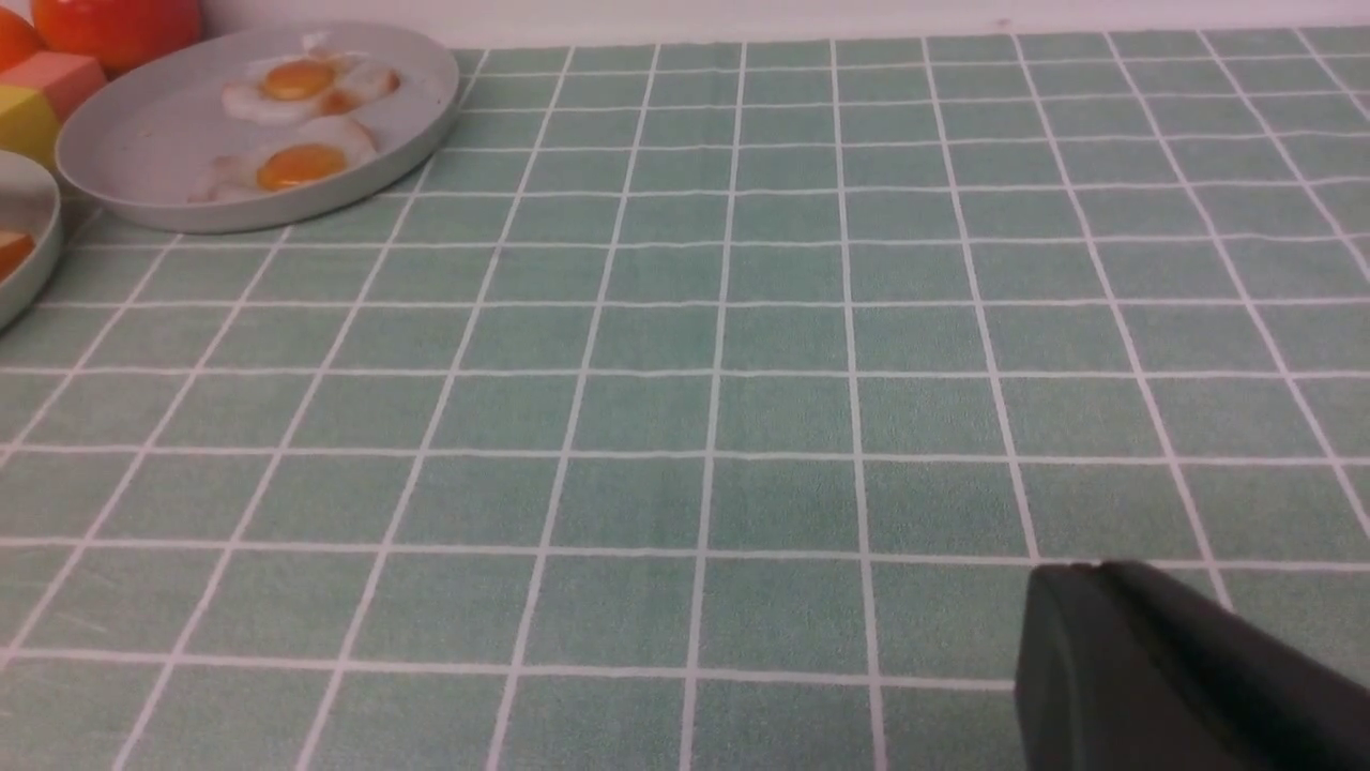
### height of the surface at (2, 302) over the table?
1.5 centimetres

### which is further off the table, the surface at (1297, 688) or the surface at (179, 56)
the surface at (1297, 688)

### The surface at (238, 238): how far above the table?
0.0 centimetres

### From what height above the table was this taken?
23.1 centimetres

